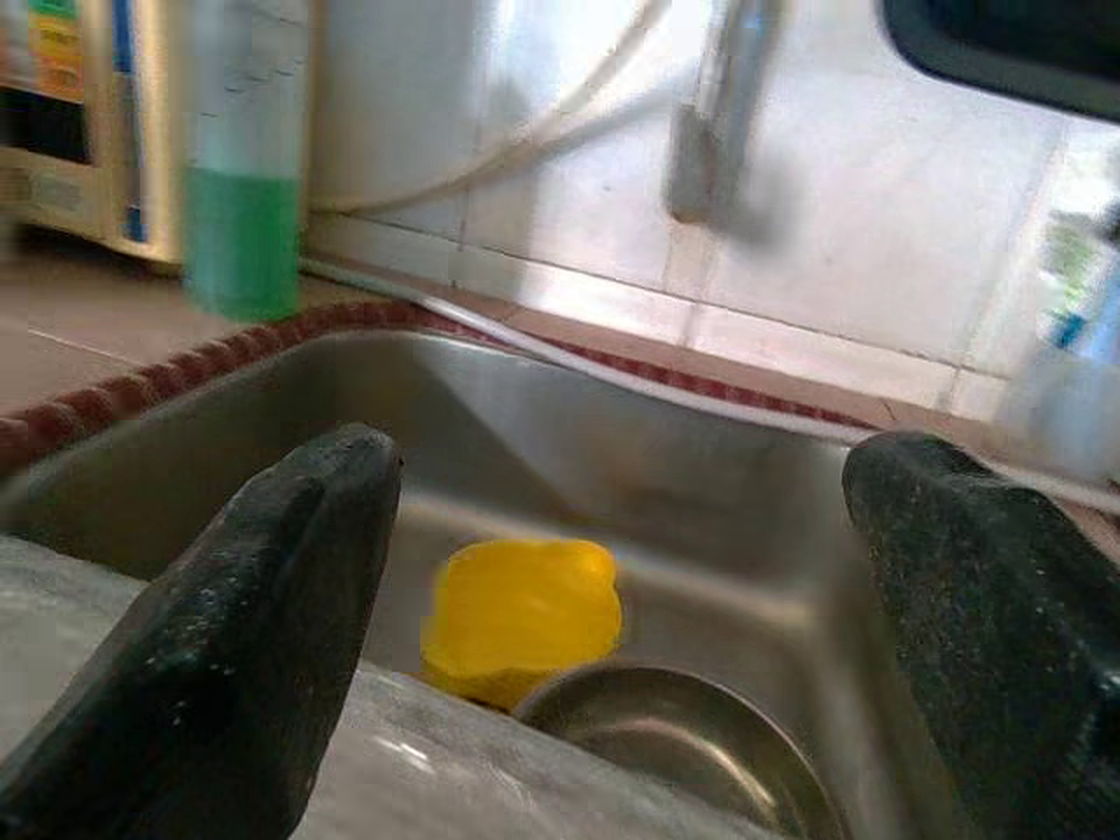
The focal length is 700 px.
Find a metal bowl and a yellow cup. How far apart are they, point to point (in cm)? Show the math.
Metal bowl: pixel (667, 744), depth ≈ 35.2 cm
Yellow cup: pixel (520, 613), depth ≈ 38.3 cm
Difference in the image plane ≈ 9.5 cm
Depth difference = 38.3 - 35.2 = 3.1 cm
Total distance = √(difference in the image plane² + depth difference²) = √(9.5² + 3.1²) = 10.0 cm
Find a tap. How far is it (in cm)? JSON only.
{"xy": [713, 123], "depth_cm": 44.9}
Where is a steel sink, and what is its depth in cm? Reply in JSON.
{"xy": [699, 473], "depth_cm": 46.3}
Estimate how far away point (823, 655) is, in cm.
43.8
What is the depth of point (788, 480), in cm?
45.0
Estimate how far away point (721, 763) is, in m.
0.35
